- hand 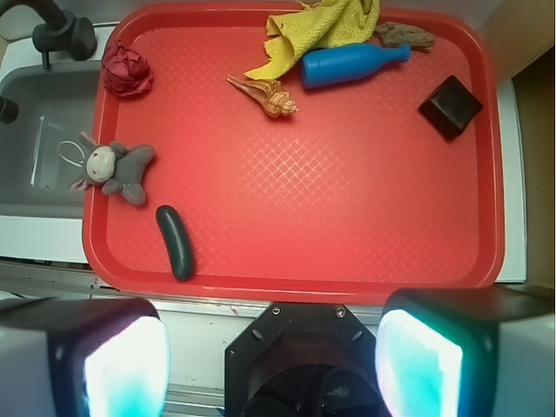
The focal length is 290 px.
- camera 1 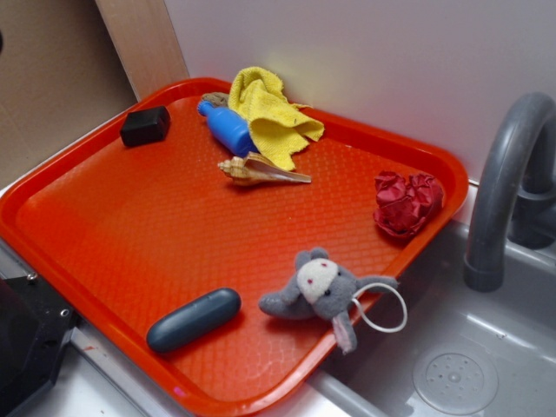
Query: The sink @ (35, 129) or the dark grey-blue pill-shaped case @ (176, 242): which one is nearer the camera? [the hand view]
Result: The dark grey-blue pill-shaped case
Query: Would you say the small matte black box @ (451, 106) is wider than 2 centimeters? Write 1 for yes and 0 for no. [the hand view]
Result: 1
